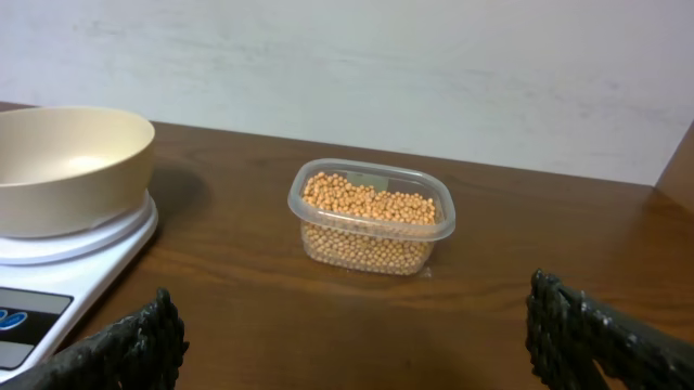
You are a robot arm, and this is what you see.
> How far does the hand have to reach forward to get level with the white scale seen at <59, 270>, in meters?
0.157 meters.
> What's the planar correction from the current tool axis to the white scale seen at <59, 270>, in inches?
Left: 9.1 inches; down: 4.0 inches.
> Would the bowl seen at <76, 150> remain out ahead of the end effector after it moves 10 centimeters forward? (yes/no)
Yes.
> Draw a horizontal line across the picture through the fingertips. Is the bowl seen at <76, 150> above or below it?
Above.
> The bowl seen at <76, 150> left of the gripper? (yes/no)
Yes.
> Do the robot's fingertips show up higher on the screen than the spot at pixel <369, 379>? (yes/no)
Yes.
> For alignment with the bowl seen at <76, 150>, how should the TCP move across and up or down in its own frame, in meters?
Left: 0.286 meters; down: 0.040 meters.
